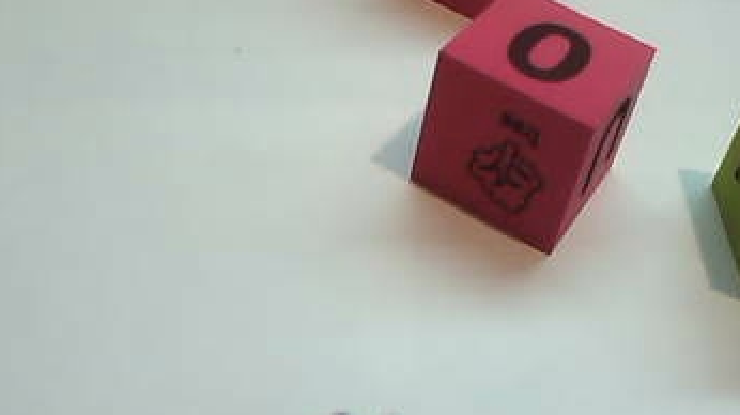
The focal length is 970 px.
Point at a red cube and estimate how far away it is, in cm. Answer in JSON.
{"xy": [535, 84], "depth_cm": 26.9}
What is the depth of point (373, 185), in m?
0.299
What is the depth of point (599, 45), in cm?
29.2
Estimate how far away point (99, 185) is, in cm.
27.8
